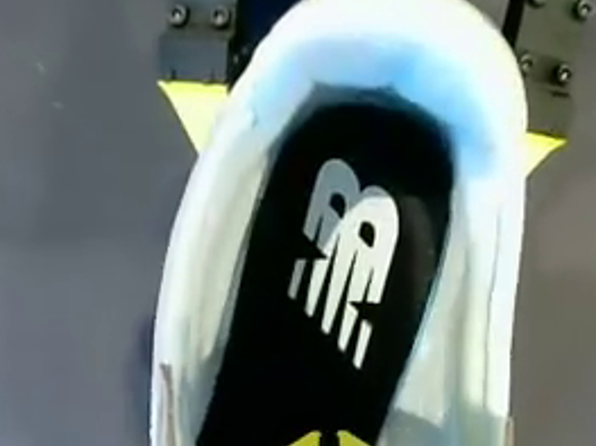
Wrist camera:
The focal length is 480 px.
Of point [334, 266] and point [134, 216], nearest the camera position is point [334, 266].
In this image, the depth of the black insole at [336, 270] is roughly 14.3 cm.
The distance from the camera to point [121, 21] is 18.5 cm.
Straight-line distance, the black insole at [336, 270] to point [173, 3]: 9.1 cm.
The estimated depth of point [71, 10] from the camera is 18.6 cm.
By my estimate, point [37, 1] is 18.6 cm from the camera.
The scene depth at point [173, 3] is 11.6 cm.
The camera sees point [492, 123] at a depth of 7.9 cm.
